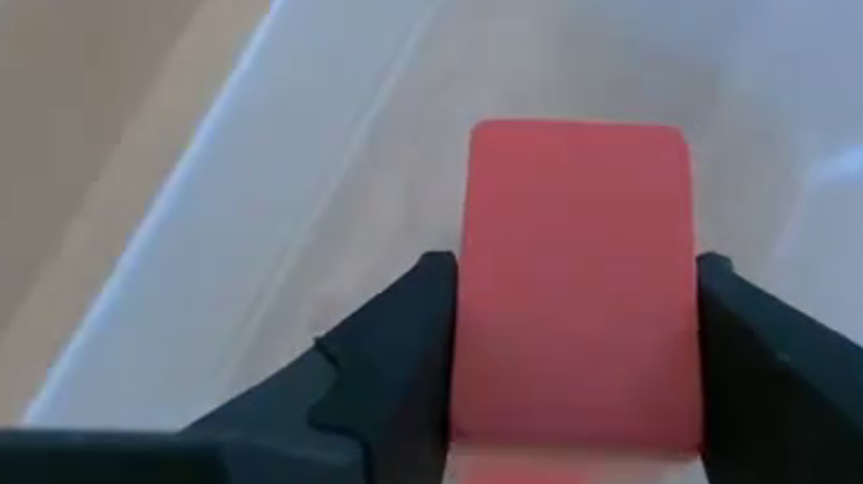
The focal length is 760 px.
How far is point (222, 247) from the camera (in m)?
0.20
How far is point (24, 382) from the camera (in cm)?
19.6
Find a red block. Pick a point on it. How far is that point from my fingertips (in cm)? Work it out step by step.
Where the fingertips would meet: pixel (569, 290), depth ~ 11.0 cm
Red block: pixel (578, 308), depth ~ 9.2 cm
Forward = object depth - fingertip depth = 9.2 - 11.0 = -1.8 cm
Right of the fingertips ~ 0.0 cm
Down from the fingertips ~ -0.1 cm
Total distance = sqrt(forward**2 + right**2 + down**2) = sqrt((-1.8)**2 + 0.0**2 + (-0.1)**2) = 1.8 cm
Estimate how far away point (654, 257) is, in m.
0.10
